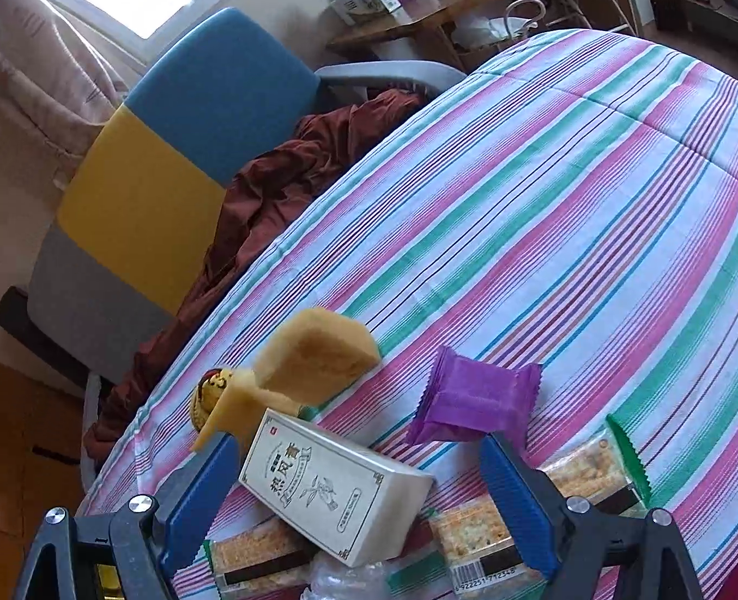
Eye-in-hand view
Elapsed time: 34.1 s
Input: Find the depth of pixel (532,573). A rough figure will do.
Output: 96 millimetres
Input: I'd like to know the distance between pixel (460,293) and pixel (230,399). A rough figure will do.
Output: 166 millimetres
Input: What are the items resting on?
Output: A striped tablecloth
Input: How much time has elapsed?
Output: The elapsed time is 34.1 s.
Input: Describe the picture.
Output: A gripper reaches over a striped cloth holding a white box, a purple packet, clear-wrapped snacks and yellowish sponge-like blocks, with a multicoloured chair behind.
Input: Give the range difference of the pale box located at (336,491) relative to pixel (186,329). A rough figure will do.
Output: -260 millimetres
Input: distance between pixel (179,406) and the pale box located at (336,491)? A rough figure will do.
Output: 287 millimetres
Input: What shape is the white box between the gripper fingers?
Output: It is a rectangular box.
